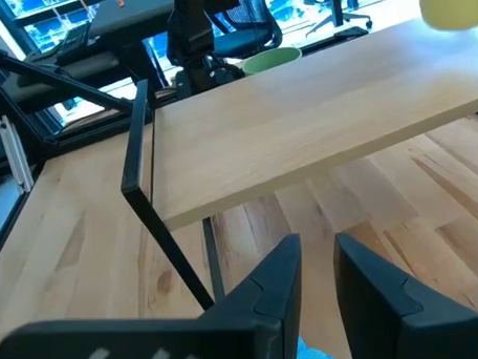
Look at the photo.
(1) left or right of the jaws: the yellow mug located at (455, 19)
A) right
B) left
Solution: A) right
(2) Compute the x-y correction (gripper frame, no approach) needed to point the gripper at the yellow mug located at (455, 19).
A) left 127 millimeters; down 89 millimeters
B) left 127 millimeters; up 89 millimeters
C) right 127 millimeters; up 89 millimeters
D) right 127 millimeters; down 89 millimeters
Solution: C) right 127 millimeters; up 89 millimeters
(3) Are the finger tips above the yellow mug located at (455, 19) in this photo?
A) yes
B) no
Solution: B) no
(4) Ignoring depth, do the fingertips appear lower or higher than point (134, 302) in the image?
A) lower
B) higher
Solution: B) higher
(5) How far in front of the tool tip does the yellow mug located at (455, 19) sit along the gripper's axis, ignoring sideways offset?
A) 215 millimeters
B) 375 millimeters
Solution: A) 215 millimeters
